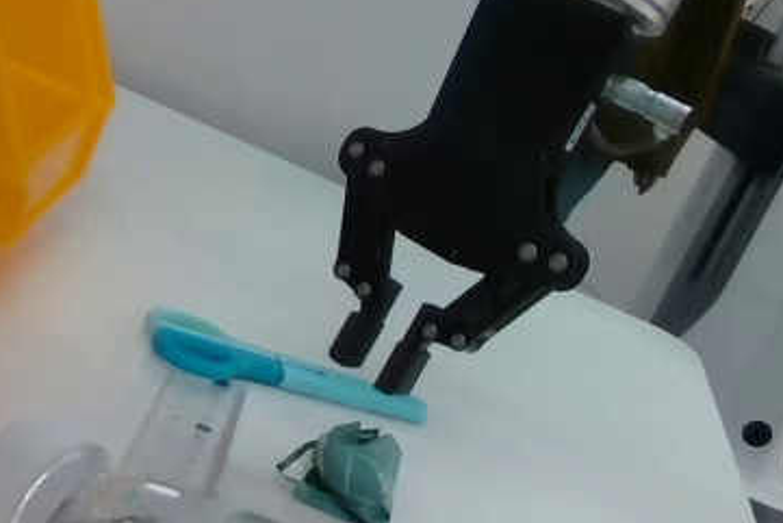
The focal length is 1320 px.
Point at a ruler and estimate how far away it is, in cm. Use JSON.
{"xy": [181, 445], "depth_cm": 44.5}
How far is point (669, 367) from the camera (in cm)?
74.2
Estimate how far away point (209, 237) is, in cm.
64.7
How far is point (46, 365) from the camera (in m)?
0.46
